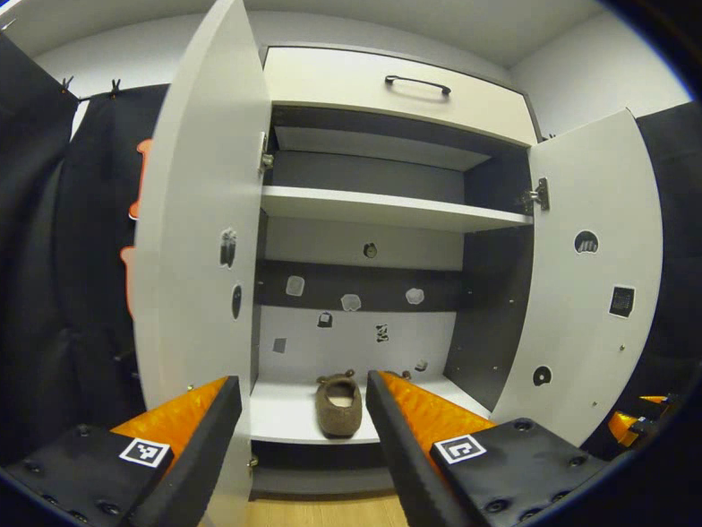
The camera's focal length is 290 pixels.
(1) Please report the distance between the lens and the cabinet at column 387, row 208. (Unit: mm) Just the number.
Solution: 451
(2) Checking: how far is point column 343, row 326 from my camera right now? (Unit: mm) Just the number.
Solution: 649
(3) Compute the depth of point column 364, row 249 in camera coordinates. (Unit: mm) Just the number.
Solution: 652
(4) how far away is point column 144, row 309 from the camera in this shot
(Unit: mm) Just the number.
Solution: 123
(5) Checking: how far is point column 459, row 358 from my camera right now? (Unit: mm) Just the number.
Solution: 669
